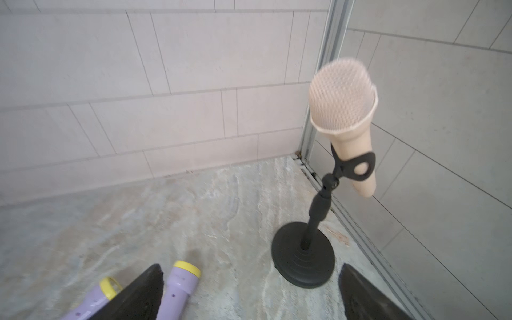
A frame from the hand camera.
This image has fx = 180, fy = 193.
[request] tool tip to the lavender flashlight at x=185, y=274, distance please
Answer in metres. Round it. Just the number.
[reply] 0.23
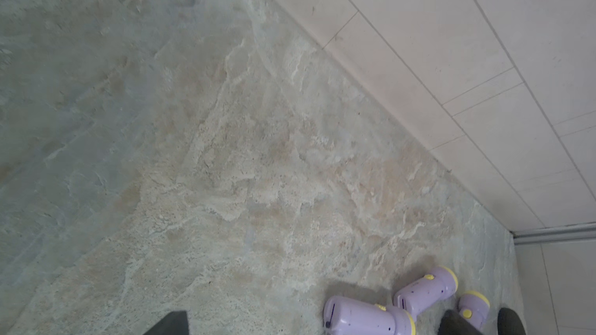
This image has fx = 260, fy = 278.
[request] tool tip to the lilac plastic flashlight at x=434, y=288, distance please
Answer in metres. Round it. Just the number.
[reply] 0.36
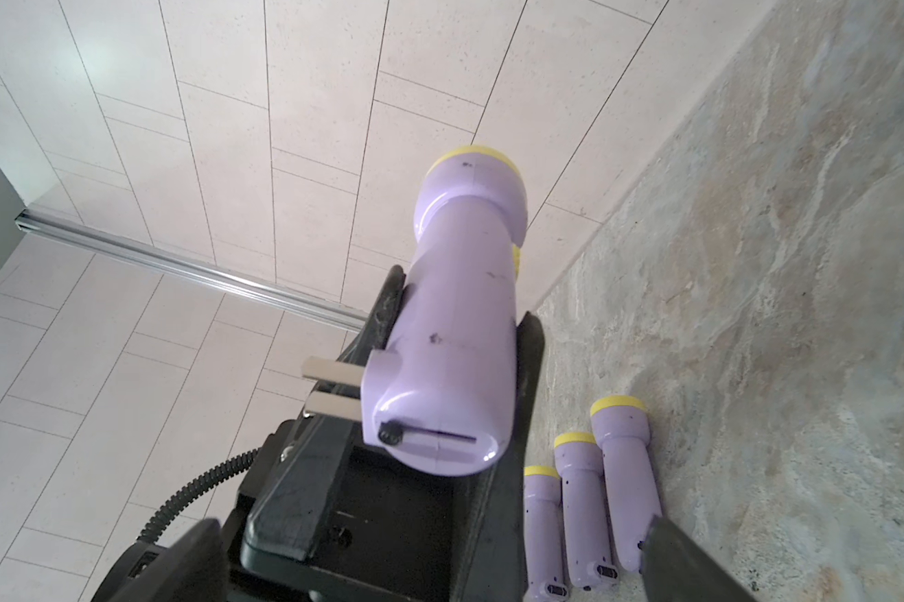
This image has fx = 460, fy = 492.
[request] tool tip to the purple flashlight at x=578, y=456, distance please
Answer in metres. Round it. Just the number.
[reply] 0.40
